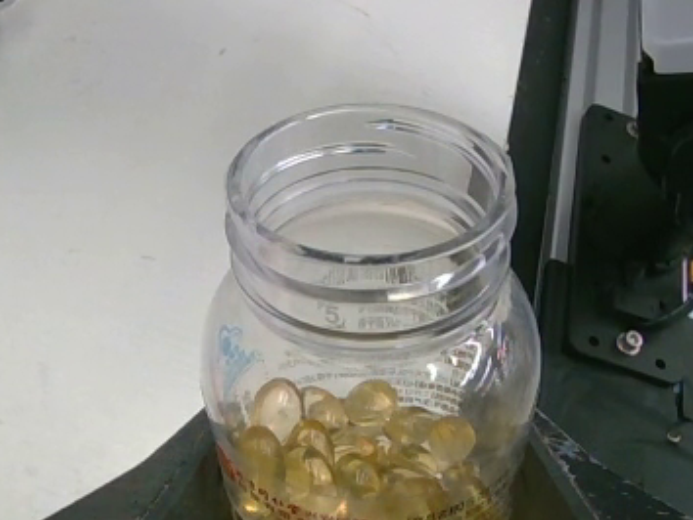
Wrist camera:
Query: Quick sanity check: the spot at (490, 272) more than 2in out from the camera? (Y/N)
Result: Y
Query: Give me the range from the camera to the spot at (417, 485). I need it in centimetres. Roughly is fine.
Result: 11
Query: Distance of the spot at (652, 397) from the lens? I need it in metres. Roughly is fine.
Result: 0.40
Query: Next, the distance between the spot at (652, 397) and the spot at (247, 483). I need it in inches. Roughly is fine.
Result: 13
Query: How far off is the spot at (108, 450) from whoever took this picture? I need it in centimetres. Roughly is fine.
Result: 32
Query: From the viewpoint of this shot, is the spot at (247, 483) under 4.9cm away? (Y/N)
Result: N
